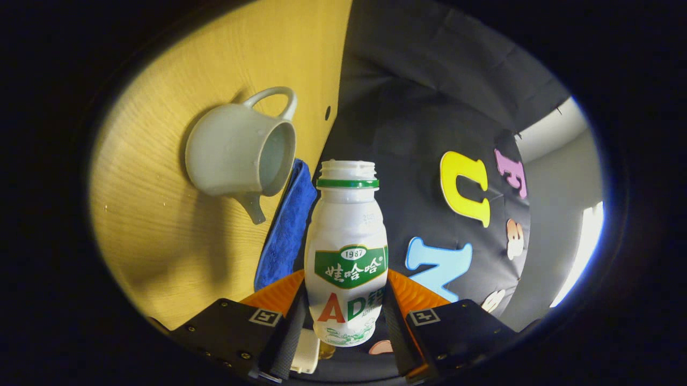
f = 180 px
Prompt: The point at x=404, y=114 or the blue cloth seen at x=285, y=225: which one is nearer the camera?
Response: The blue cloth seen at x=285, y=225 is nearer the lens.

Prompt: Please report the distance between the lens and the point at x=449, y=230. Measure in centimetres.
Response: It's about 50.9cm away.

Prompt: I need the actual distance from the blue cloth seen at x=285, y=225 to the point at x=357, y=192, not the on-screen one. Measure in centimetres.
Response: ~28.1cm

Prompt: Of the point at x=358, y=297 and the point at x=358, y=117, is the latter farther from the camera?
Response: Yes.

Prompt: From the camera, how far is the point at x=245, y=306, in centimetres?
Response: Somewhere near 6.1cm.

Prompt: Is the point at x=357, y=192 more than 16cm from where the picture was taken?
Response: No.

Prompt: Estimate how far from the lens the point at x=344, y=185 is. Measure in centimetres.
Response: 9.3cm, roughly.

Prompt: Please determine how far apart the point at x=449, y=230 and the point at x=344, y=185 are. Measure in centimetres.
Response: I'd say 57.3cm.

